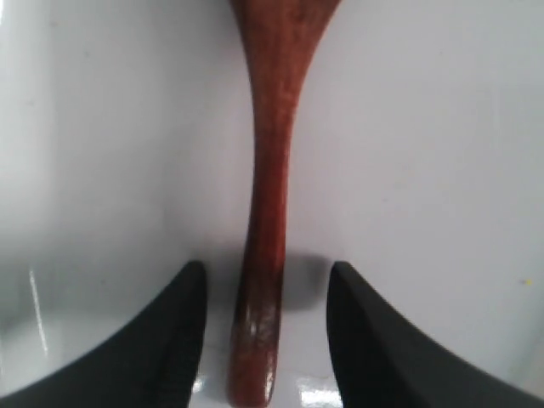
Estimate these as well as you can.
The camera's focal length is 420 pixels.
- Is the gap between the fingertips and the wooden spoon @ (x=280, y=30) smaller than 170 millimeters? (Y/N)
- Y.
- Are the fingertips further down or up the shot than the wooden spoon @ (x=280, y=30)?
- Down.
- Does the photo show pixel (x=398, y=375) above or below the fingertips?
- Below.
